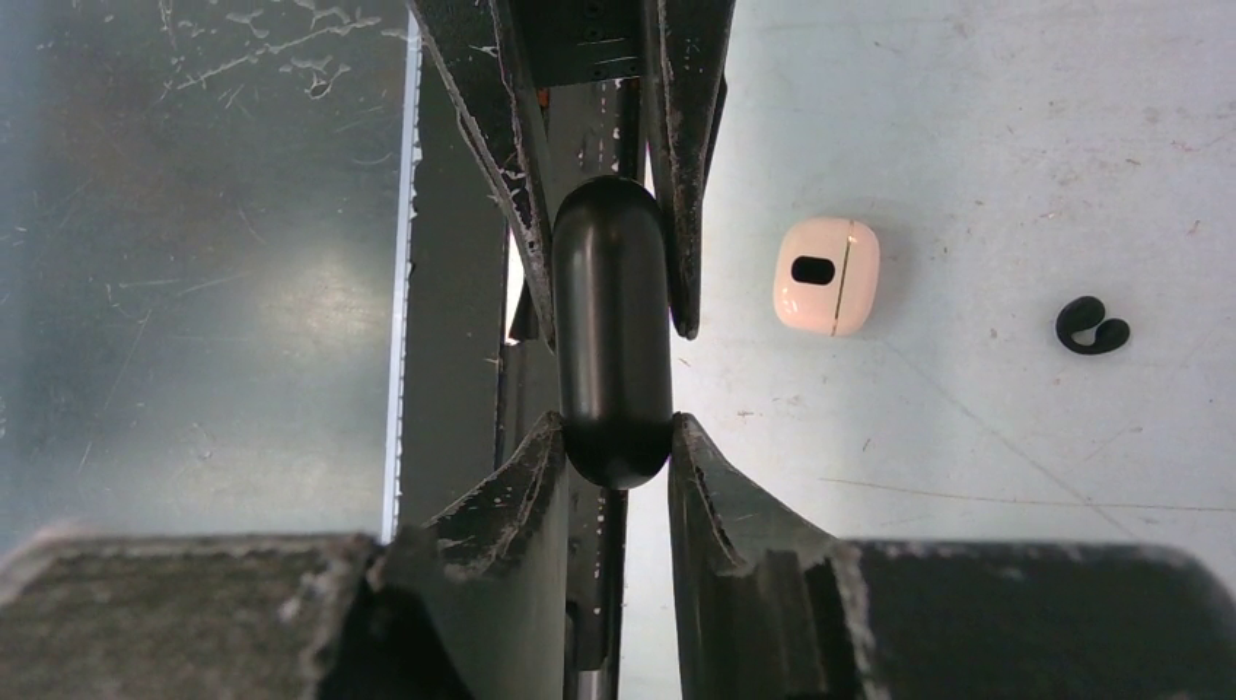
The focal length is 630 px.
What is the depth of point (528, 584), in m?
0.076
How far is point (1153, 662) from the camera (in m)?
0.030
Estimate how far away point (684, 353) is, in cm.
31.9
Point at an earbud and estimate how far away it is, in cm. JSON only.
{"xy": [1083, 312], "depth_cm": 26.7}
